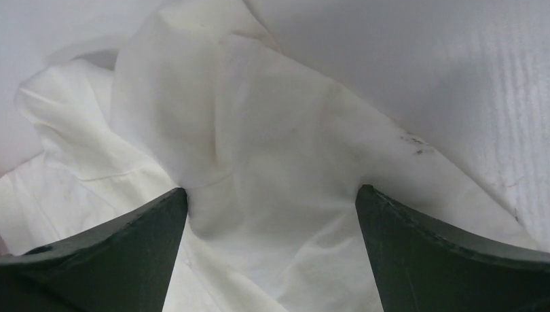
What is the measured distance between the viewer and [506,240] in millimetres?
128

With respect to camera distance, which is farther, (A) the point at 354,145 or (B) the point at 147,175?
(B) the point at 147,175

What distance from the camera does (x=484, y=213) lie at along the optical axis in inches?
5.03

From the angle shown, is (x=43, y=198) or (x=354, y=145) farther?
(x=43, y=198)

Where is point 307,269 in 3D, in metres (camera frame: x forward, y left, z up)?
(0.160, -0.018, -0.062)

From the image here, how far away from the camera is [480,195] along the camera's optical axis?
0.414 feet

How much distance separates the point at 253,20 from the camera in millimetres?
139

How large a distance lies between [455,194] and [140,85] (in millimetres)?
165

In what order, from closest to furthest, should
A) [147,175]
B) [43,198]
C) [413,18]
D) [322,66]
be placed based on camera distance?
[413,18] < [322,66] < [147,175] < [43,198]

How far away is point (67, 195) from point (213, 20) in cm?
23.7

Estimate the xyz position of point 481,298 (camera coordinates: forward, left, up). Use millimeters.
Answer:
(61, -43, -30)

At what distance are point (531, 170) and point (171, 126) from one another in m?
0.166

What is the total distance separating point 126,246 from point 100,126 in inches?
5.19

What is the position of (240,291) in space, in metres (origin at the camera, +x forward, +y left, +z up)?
(0.196, 0.023, -0.091)

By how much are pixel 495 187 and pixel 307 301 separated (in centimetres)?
11.2

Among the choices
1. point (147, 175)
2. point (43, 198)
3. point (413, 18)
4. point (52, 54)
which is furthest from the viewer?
point (43, 198)

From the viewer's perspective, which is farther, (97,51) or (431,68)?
(97,51)

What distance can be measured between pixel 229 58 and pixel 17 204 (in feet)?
1.121

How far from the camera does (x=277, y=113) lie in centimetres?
14.0

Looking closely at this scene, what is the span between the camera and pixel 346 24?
0.127m

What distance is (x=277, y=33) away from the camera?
0.141m

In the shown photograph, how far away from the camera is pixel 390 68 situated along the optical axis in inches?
4.97

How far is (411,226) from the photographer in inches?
3.59
